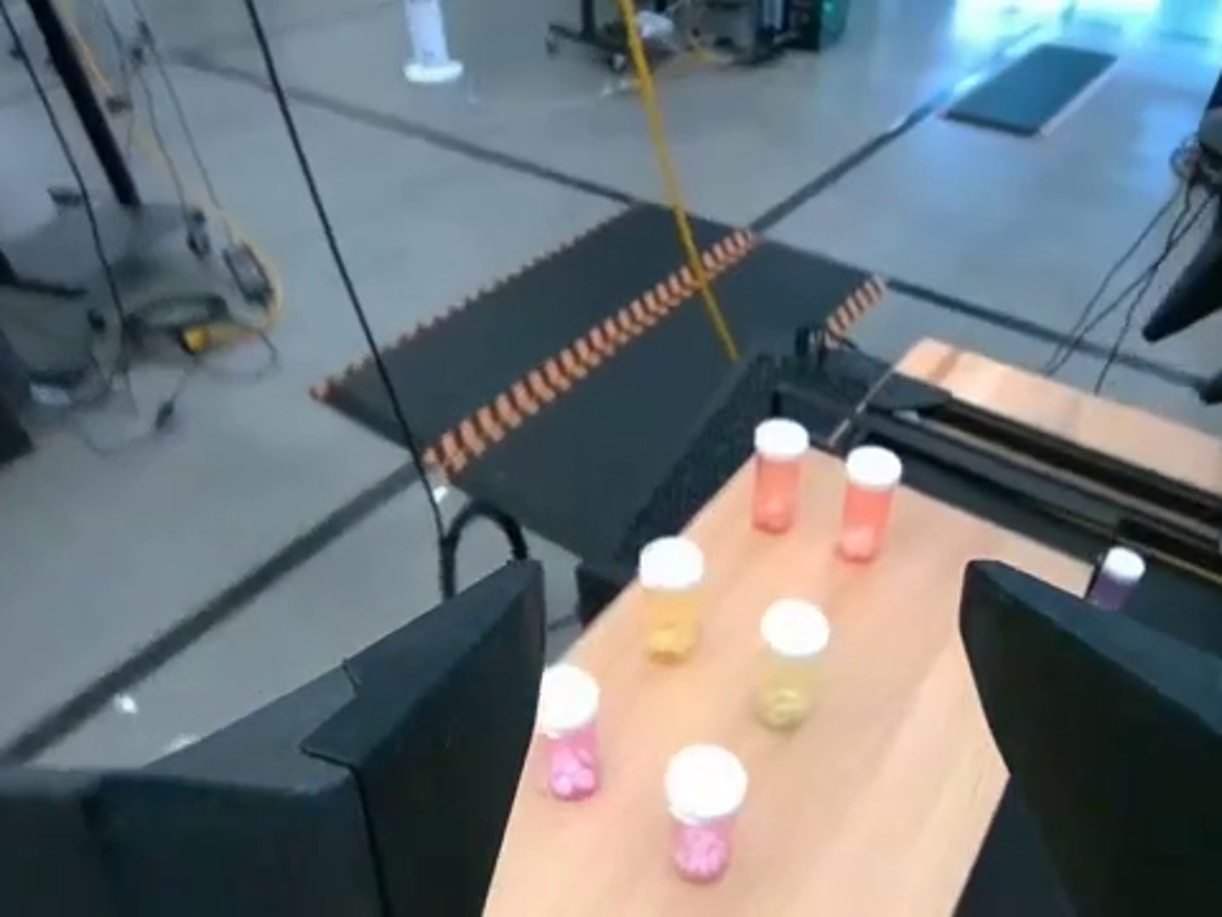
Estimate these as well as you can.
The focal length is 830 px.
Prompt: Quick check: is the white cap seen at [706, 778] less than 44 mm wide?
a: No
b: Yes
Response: b

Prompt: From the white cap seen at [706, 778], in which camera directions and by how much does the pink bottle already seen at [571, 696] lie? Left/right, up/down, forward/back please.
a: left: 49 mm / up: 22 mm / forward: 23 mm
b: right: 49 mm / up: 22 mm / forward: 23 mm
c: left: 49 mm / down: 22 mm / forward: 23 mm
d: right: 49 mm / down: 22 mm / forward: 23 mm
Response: a

